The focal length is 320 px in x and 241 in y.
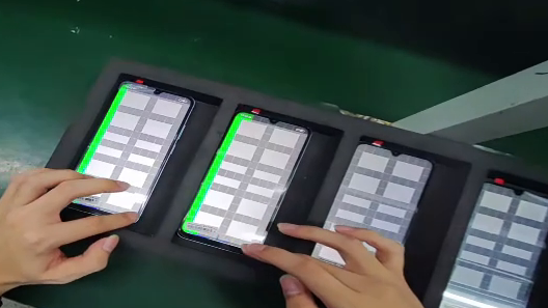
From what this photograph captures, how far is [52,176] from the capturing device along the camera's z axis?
200 mm

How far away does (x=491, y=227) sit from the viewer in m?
0.368

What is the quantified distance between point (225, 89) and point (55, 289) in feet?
0.995

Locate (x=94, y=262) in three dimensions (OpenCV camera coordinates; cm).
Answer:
(-12.8, 10.7, 20.5)

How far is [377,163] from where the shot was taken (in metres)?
0.355

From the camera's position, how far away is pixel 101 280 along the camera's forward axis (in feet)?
0.817

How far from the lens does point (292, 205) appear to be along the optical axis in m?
0.318

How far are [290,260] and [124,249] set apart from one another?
0.138 m

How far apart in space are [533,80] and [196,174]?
0.240 m

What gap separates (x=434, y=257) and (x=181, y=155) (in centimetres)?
25.0

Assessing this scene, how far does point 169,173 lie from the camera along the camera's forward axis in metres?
0.293

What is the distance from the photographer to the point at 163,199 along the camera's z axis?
0.287 m

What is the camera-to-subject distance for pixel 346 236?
0.260m

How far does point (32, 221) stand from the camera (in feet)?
0.600

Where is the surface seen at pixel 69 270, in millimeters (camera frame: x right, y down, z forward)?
(-146, 114, 196)

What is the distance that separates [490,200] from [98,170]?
1.173ft

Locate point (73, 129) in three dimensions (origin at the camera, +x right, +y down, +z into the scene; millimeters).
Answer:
(-173, -34, 260)
